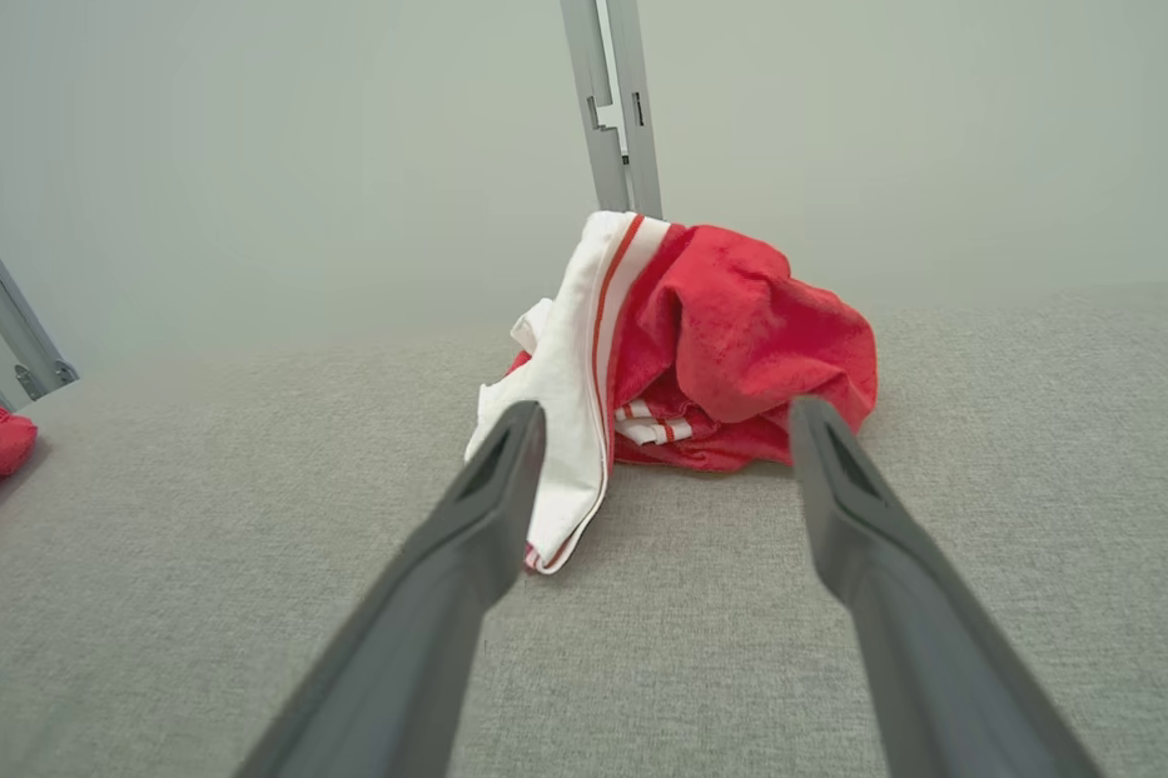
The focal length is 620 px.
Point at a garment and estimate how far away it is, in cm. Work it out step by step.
Pixel: (680, 337)
Opposite edges: (588, 219), (706, 470)
Size in pixels = √((706 − 588)² + (470 − 219)²) = 277 px
True size ≈ 12.4 cm
Depth = focal length × true size / size in pixels = 620 × 12.4 / 277 = 27.8 cm
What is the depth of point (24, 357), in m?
1.016
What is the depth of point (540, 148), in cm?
73.6
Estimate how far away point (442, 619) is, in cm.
6.9
